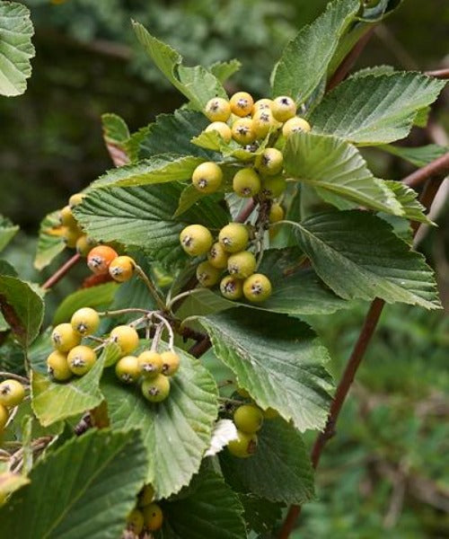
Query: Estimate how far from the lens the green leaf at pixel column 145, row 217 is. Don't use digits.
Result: Forty-nine centimetres.
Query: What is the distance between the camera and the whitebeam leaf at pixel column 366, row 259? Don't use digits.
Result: Forty-seven centimetres.
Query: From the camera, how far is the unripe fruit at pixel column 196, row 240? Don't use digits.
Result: Forty-seven centimetres.
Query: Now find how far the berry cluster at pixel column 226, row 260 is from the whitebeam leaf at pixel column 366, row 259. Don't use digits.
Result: Five centimetres.
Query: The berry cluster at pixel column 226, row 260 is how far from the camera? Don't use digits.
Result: Forty-eight centimetres.
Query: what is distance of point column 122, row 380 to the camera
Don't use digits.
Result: Forty-four centimetres.
